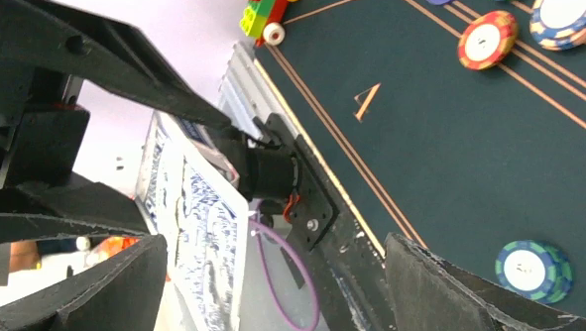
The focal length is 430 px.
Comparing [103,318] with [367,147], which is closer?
[103,318]

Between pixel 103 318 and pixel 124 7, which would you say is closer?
pixel 103 318

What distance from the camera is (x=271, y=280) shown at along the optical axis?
57.5 centimetres

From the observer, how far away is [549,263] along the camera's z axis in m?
0.277

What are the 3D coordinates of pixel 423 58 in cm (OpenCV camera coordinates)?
(11.8, -9.6, 39.8)

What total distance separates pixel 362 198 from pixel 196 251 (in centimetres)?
31.1

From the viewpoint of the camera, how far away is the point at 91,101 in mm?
699

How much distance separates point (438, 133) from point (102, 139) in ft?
1.951

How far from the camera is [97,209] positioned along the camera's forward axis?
0.712ft

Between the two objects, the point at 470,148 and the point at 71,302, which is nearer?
the point at 71,302

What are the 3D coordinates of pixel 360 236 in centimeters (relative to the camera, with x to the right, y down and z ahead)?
(6.9, 7.4, 44.5)

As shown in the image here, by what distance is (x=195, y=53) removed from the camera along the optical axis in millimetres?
718

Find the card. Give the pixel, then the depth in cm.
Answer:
[203, 243], 15.2 cm

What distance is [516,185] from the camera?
0.315 meters

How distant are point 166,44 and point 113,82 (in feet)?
1.778

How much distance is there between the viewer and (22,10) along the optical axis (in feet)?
0.505

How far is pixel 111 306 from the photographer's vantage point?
9.6cm

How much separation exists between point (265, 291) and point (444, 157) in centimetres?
32.8
